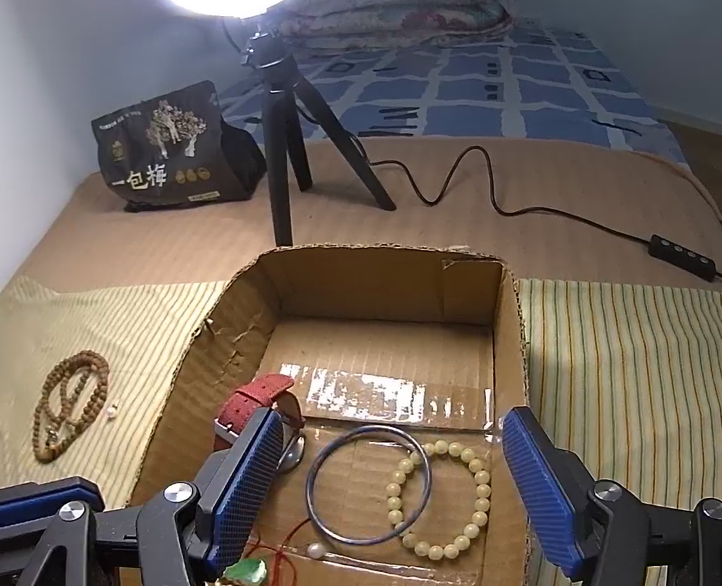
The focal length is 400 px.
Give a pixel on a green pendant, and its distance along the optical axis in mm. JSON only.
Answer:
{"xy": [249, 574], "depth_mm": 163}

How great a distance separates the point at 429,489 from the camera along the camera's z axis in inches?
7.30

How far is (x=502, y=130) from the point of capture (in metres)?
0.478

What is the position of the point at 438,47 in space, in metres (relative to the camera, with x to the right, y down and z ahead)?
(0.184, -0.628, 0.858)

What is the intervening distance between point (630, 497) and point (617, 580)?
25 mm

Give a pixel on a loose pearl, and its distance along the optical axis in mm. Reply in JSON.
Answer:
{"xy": [111, 413], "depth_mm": 259}

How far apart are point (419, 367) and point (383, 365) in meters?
0.023

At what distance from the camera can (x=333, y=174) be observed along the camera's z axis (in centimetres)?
44.2

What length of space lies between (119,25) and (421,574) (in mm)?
985

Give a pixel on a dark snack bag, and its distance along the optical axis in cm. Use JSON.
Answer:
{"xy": [169, 152], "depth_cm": 41.5}

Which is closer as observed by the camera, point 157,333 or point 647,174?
point 157,333

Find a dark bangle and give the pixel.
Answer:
[369,487]

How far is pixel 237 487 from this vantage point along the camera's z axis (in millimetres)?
80

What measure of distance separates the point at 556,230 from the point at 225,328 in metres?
0.277

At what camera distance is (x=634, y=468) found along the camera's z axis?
166 millimetres

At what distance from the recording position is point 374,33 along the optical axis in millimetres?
880

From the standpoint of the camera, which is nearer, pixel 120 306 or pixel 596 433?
pixel 596 433

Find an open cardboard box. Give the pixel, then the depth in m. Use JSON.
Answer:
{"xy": [381, 281], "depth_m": 0.250}

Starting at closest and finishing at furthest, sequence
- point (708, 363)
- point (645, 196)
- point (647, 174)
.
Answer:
point (708, 363), point (645, 196), point (647, 174)

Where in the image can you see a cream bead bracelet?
(446,500)

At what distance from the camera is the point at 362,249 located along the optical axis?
0.775 ft

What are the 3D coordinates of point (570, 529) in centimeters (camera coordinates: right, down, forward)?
(4.2, 4.8, 6.1)

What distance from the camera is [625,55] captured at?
1014 mm
